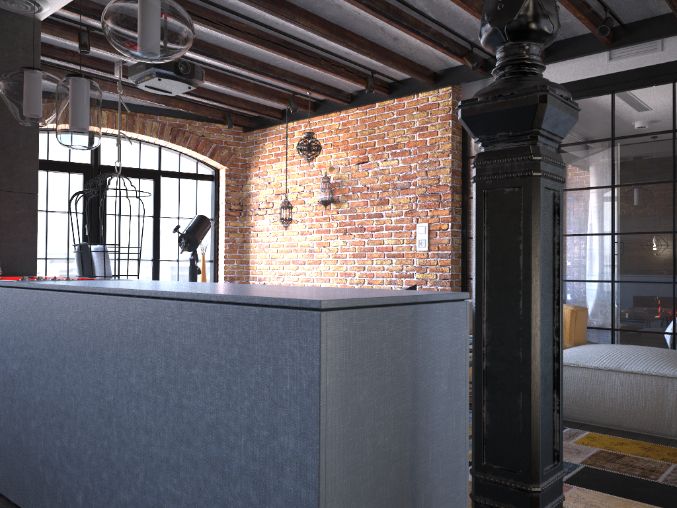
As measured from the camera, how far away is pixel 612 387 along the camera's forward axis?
3.33 m

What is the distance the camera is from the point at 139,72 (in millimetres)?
4000

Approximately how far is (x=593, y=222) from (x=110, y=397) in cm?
409

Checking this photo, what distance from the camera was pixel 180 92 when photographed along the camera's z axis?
14.0ft

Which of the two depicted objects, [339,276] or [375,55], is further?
[339,276]

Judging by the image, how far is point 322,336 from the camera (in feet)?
3.87

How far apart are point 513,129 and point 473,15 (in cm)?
310

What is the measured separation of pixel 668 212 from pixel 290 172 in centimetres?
389

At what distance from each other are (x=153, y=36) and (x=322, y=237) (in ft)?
13.8

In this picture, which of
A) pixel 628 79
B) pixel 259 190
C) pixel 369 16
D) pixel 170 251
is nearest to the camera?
pixel 369 16

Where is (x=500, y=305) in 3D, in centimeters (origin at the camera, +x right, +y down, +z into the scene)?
(34, 10, 123)

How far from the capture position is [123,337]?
5.54 feet

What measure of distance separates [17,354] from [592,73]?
449 centimetres

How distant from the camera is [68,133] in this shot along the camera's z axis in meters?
2.67

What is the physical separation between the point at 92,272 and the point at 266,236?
2439 millimetres

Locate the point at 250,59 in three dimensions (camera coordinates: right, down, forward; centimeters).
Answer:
(-76, -173, 510)

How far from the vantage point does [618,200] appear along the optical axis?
4.59 m

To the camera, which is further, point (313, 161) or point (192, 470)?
point (313, 161)

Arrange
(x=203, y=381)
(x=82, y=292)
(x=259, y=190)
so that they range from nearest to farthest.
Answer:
(x=203, y=381)
(x=82, y=292)
(x=259, y=190)

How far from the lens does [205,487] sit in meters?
1.42

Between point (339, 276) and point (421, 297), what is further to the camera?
point (339, 276)

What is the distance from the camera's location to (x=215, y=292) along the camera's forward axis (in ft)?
4.85

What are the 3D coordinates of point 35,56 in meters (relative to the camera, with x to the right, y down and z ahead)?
(-1.86, -1.23, 3.59)
